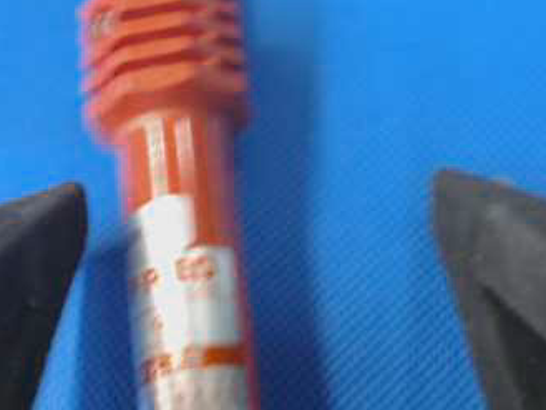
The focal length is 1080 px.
How far is the spot at x=375, y=387 from me, looking through this camera? Report lengths in centimetres. Answer: Estimated at 15.6cm.
Range to the spot at x=277, y=105? Report lengths in centimetres. Answer: It's roughly 17.8cm from the lens.
which one closer to camera, the spot at x=410, y=342 or the spot at x=50, y=63? Answer: The spot at x=410, y=342.
Depth to the spot at x=256, y=273, please. Report lengths in centimetres. Answer: I'd say 16.7cm.
